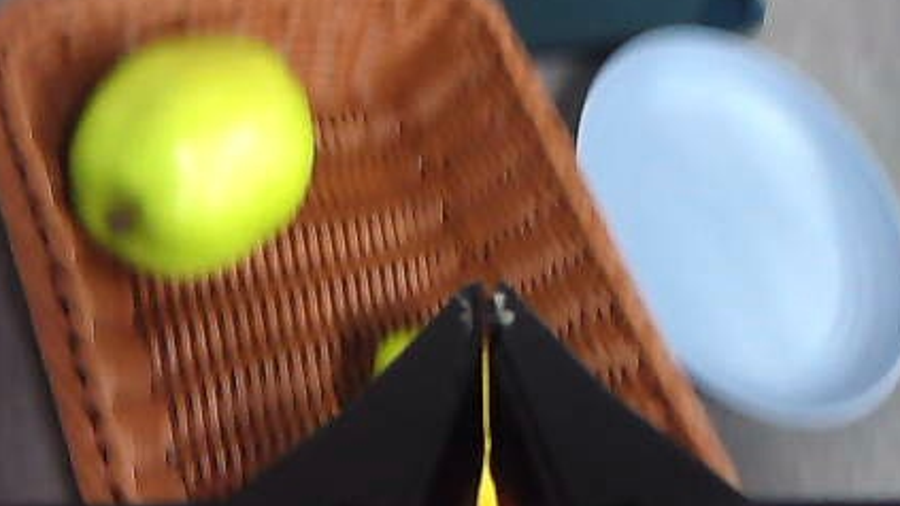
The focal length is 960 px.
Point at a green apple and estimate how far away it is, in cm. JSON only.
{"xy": [190, 154], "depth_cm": 28.5}
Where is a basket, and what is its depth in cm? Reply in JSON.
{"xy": [430, 164], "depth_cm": 40.5}
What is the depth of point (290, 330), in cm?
34.3
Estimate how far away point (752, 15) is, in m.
0.573
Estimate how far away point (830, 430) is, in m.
0.459
